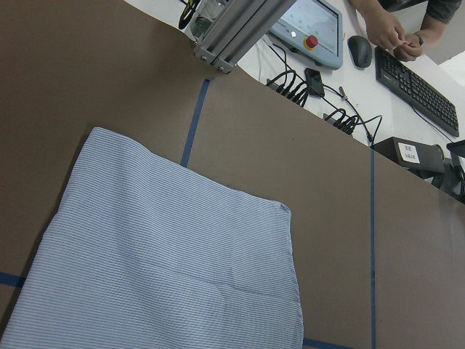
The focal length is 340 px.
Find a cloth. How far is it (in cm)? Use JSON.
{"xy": [157, 256], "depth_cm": 40.4}
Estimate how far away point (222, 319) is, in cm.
42.2
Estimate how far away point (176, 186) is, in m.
0.45
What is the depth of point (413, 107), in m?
1.12
